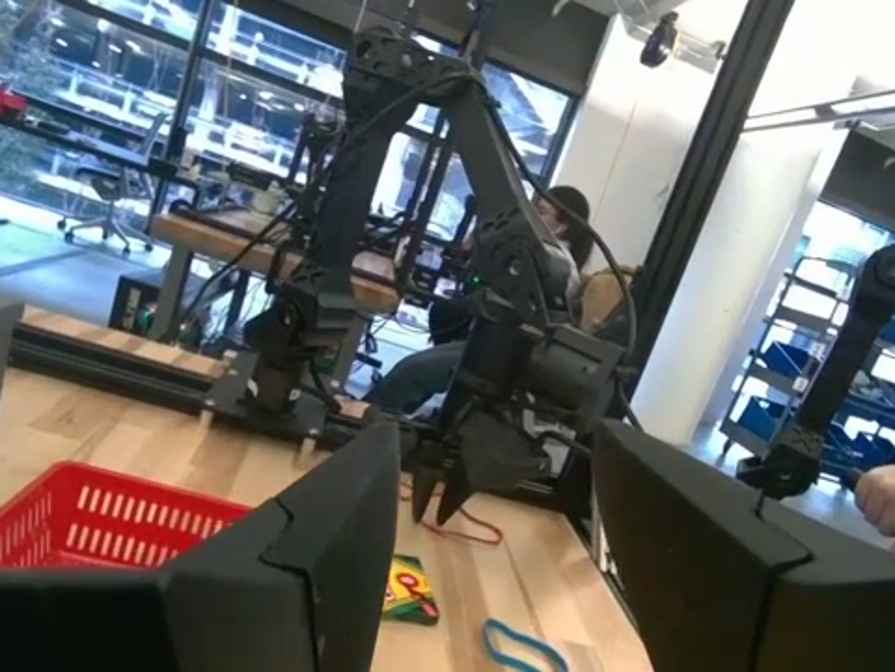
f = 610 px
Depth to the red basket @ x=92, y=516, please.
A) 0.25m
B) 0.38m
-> B
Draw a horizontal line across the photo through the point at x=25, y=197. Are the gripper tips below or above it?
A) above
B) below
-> B
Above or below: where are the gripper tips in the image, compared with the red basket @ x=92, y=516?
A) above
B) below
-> A
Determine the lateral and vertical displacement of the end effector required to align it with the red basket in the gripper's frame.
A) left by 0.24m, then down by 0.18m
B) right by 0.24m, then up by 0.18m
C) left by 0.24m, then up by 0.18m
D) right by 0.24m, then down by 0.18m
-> A
